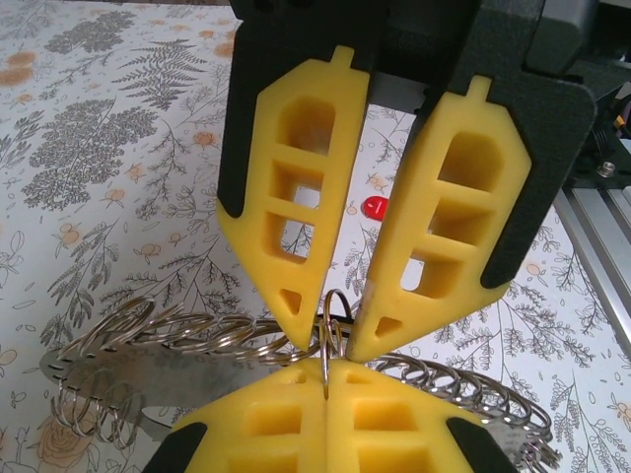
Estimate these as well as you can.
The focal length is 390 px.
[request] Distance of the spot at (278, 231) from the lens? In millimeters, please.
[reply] 92 millimeters
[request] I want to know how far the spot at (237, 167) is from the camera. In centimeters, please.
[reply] 7.9 centimeters
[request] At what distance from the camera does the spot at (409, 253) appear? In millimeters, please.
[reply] 79 millimeters
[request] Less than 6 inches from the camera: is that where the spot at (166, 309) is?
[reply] no
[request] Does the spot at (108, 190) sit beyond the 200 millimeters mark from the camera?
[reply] yes
